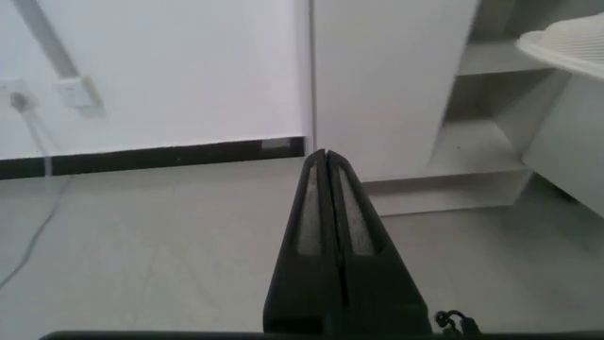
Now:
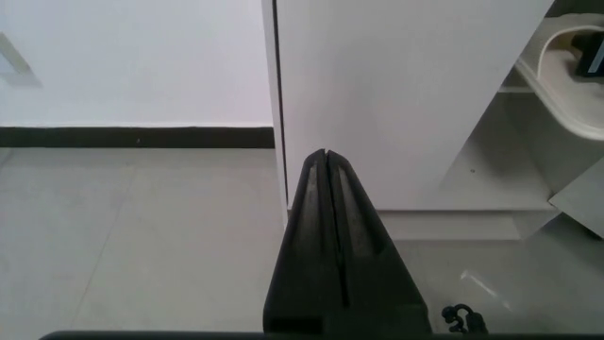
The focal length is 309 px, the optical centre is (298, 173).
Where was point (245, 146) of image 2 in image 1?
[270, 155]
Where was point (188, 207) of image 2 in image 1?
[229, 205]
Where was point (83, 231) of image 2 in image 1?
[142, 231]
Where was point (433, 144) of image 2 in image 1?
[423, 113]
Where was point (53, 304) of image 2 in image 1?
[126, 287]
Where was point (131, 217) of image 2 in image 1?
[182, 217]
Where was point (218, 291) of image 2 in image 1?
[265, 264]
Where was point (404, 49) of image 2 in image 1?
[395, 43]
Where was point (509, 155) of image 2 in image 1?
[483, 133]
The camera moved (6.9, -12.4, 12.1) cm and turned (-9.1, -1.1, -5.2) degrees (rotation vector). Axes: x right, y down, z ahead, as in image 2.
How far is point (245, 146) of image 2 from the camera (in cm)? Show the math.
Same point in image 1: (270, 155)
Lens distortion: small
Corrected for the turn = (270, 155) rotated by (9.1, 1.1, 5.2) degrees = (279, 103)
Disparity in y = 103 − 146 = -43 px
Pixels from centre = 103 − 173 = -70 px
Depth = (focal length × move down − pixels from centre × move ahead) / disparity = (309 × (-12.4) − (-70) × 12.1) / (-43) = (-3831.6 − (-847)) / (-43) = -2984.6 / (-43) = 69.4 cm
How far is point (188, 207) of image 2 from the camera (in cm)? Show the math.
Same point in image 1: (229, 205)
Lens distortion: small
Corrected for the turn = (229, 205) rotated by (9.1, 1.1, 5.2) degrees = (235, 150)
Disparity in y = 150 − 207 = -57 px
Pixels from centre = 150 − 173 = -23 px
Depth = (focal length × move down − pixels from centre × move ahead) / disparity = (309 × (-12.4) − (-23) × 12.1) / (-57) = (-3831.6 − (-278.3)) / (-57) = -3553.3 / (-57) = 62.3 cm
